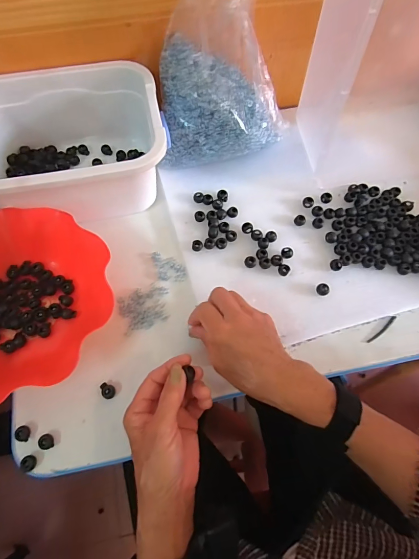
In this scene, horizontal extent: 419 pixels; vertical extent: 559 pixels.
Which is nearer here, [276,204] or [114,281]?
[114,281]

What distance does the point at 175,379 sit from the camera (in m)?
0.339

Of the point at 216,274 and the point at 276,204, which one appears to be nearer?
the point at 216,274

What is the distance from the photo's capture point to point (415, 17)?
0.498m

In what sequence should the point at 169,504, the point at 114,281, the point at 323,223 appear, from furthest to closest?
the point at 323,223, the point at 114,281, the point at 169,504

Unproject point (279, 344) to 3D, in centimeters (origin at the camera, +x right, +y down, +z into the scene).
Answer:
(7.3, 6.8, 36.2)

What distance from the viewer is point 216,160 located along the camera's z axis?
1.673 feet

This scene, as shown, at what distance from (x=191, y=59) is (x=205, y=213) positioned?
7.81 inches

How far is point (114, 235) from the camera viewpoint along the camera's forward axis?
47.6 centimetres

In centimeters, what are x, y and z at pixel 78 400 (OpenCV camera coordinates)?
(-15.2, 14.0, 38.6)

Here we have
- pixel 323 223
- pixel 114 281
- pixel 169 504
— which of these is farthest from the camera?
pixel 323 223

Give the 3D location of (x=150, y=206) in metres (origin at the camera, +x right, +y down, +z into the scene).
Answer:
(-0.088, -0.109, 0.491)

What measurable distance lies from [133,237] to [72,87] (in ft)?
0.751

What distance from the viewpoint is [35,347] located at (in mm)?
400

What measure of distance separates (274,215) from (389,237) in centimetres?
15.7

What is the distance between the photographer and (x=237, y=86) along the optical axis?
458 millimetres

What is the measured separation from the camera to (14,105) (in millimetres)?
444

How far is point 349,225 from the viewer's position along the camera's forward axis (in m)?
0.485

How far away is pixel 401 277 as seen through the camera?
46.6cm

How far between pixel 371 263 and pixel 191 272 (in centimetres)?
24.1

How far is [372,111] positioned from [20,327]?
24.78 inches

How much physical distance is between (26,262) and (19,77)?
244 mm

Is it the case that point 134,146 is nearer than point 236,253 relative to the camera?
No
